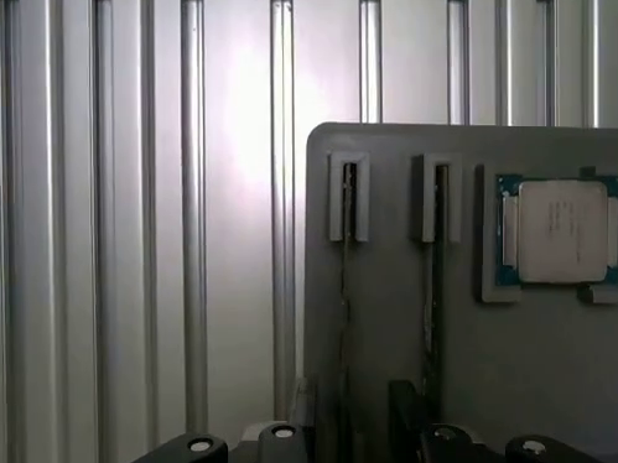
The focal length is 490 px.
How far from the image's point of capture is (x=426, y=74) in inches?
8.50

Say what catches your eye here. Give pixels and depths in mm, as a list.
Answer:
- grey holder (539, 379): 215 mm
- square silver processor chip (559, 230): 197 mm
- ram (347, 268): 208 mm

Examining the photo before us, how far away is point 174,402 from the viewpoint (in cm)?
22.3

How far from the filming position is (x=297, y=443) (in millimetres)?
108

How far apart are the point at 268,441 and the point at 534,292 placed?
15.0 cm

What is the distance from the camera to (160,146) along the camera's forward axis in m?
0.217

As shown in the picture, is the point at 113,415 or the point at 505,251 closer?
the point at 505,251

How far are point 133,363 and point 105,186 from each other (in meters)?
0.081

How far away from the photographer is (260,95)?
0.217 metres

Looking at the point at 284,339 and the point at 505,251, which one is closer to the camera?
the point at 505,251

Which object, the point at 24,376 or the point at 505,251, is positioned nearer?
the point at 505,251

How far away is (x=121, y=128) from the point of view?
0.710ft

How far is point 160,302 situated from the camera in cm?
22.1

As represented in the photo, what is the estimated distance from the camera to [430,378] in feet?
0.695

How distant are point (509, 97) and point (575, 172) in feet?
0.145

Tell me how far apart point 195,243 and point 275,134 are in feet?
0.201

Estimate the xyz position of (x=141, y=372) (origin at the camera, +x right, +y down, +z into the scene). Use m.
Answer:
(-0.075, 0.063, 0.222)

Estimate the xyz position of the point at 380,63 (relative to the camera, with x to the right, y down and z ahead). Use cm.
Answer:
(3.2, -7.6, 21.6)
